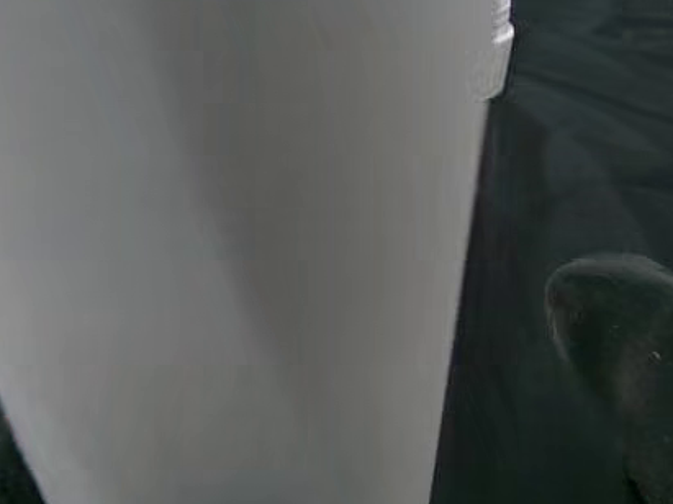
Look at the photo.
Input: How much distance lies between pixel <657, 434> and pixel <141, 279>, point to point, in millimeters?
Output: 58 mm
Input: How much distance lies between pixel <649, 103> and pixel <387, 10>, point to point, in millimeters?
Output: 324 mm
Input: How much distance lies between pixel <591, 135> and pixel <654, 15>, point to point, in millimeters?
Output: 174 mm
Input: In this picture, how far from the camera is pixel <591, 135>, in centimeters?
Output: 30.3 cm
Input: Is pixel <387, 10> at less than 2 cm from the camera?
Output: No
